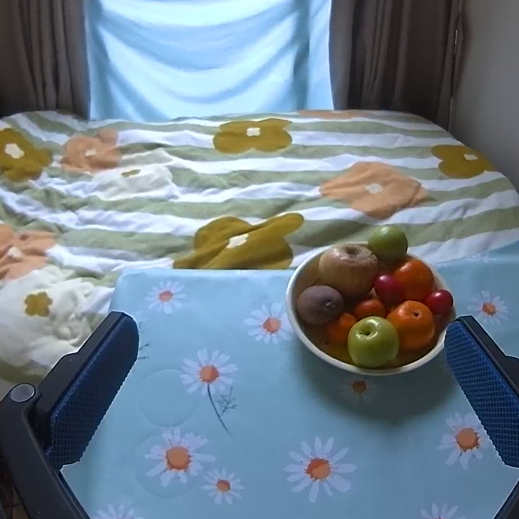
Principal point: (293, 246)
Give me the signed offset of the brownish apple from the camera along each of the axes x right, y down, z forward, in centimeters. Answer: (6.2, 6.5, 40.3)
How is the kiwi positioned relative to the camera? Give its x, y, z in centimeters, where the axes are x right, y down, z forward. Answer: (2.7, 10.0, 37.5)
